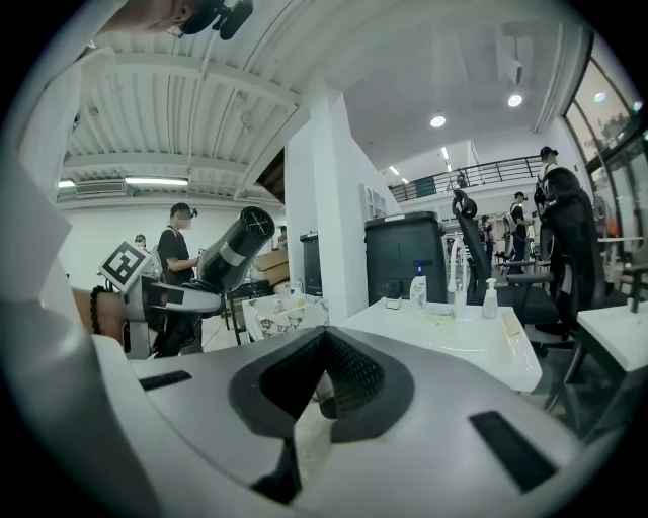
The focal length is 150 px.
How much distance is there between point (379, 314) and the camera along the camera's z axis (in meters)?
0.750

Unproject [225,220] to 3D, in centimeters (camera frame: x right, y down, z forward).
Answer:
(-271.3, -94.8, 362.9)

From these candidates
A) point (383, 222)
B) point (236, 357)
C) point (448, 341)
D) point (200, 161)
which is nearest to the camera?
point (236, 357)

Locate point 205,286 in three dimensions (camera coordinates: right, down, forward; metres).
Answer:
(-0.185, 0.048, 0.196)

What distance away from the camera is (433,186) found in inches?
184.81

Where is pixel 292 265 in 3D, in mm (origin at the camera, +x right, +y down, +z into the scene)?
(-405, 123, 1786)

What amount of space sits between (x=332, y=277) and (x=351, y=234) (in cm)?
31.1

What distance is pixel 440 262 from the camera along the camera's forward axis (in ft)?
2.821

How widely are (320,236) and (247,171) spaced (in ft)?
8.034

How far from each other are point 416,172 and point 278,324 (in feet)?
22.143

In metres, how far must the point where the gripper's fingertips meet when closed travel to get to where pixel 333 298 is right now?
0.922

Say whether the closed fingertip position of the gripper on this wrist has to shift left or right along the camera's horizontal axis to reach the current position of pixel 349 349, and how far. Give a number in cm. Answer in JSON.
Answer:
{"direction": "right", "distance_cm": 2.0}

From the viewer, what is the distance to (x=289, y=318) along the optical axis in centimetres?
82.0

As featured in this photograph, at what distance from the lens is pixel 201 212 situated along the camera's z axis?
10.586 ft

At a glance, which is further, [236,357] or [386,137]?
[386,137]

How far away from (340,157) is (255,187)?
288.3 cm

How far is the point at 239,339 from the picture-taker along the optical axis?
5.016ft

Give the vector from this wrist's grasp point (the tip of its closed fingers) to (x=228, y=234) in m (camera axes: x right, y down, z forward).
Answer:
(-0.116, -0.079, 0.066)

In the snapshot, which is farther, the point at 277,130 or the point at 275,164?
the point at 275,164

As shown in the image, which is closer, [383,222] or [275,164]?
[383,222]

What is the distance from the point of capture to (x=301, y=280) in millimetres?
1734

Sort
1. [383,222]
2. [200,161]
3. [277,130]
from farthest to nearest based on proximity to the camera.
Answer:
[200,161], [277,130], [383,222]

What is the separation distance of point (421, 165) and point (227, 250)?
6929 millimetres

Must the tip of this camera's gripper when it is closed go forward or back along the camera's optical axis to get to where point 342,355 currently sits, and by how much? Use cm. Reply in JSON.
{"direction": "back", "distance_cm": 2.2}

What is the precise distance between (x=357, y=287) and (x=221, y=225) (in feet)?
13.347

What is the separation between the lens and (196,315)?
180 mm

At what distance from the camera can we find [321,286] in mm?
1455
